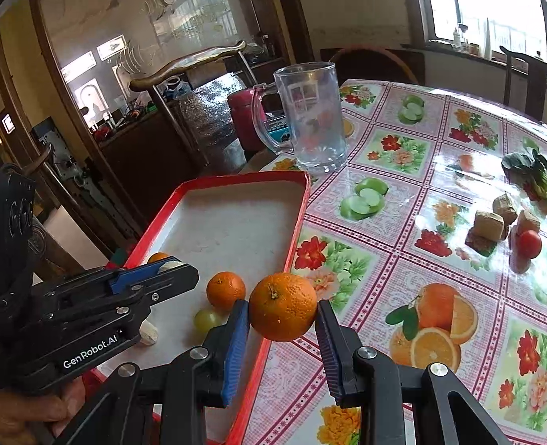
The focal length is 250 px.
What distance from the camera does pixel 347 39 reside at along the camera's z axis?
1350mm

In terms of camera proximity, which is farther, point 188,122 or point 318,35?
point 318,35

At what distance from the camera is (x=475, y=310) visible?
0.150 meters

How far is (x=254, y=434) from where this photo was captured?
0.436 ft

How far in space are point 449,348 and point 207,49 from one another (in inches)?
35.89

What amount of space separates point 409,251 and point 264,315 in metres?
0.177

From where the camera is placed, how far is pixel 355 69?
144.7 centimetres

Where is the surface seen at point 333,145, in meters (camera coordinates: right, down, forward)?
(0.081, -0.106, 0.318)

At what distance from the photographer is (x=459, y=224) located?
0.219m

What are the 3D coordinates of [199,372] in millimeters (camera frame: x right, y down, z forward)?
(-25, 49, 68)

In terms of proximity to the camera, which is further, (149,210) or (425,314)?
(149,210)

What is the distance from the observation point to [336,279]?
216 millimetres

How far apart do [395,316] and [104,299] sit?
0.209 metres

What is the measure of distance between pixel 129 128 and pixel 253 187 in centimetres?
93.8

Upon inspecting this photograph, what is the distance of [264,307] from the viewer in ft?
0.351

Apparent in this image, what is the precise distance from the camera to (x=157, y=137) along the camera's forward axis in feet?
3.330

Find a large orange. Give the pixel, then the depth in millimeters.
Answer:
[283, 307], 105 millimeters

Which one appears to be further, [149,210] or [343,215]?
[149,210]
